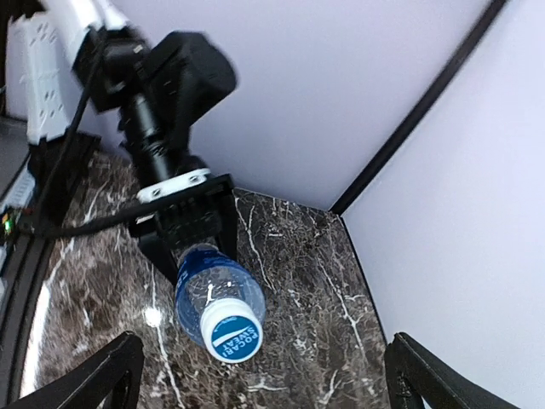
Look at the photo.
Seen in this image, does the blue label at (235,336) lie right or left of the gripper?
left
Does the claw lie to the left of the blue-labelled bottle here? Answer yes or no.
no
